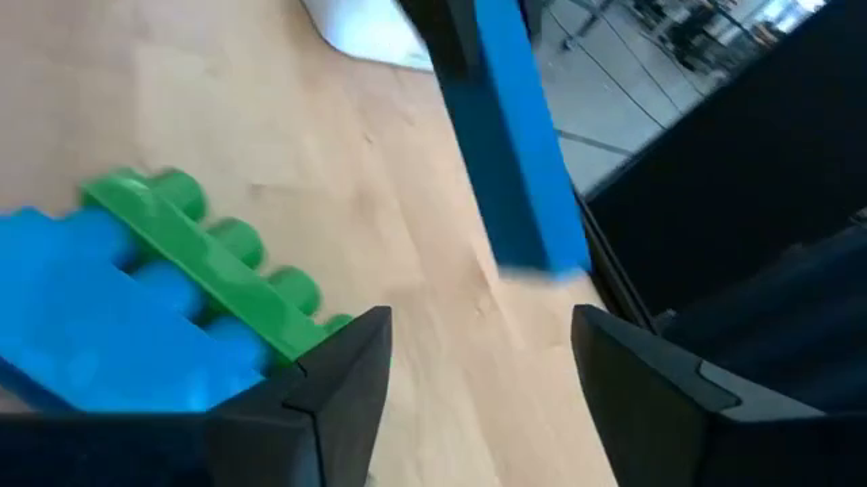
- Would at least one of these be false in the camera view: 'the green studded bar at [203, 249] is right of the gripper', 'the gripper is left of the green studded bar at [203, 249]'?
- yes
- With col = 1 - int(2 * x / width), which index would the green studded bar at [203, 249] get, column 1 or column 0?
- column 1
